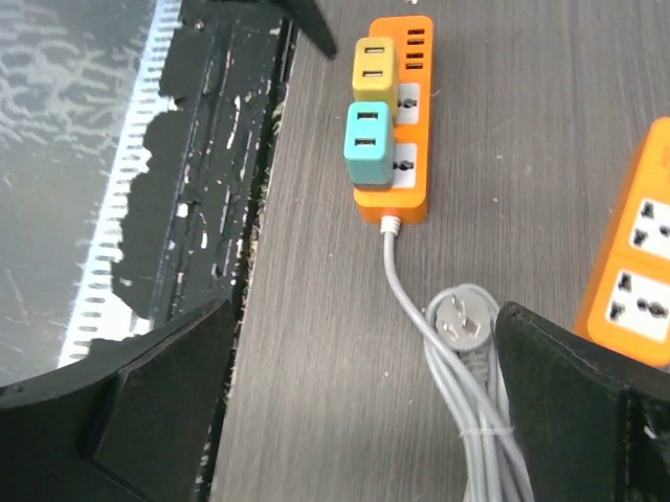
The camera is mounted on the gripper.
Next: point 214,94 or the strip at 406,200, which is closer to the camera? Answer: strip at 406,200
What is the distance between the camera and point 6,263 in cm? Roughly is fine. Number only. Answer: 39
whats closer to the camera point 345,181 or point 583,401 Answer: point 583,401
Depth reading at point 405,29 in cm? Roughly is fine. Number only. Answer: 33
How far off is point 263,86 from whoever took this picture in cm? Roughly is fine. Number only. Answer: 39
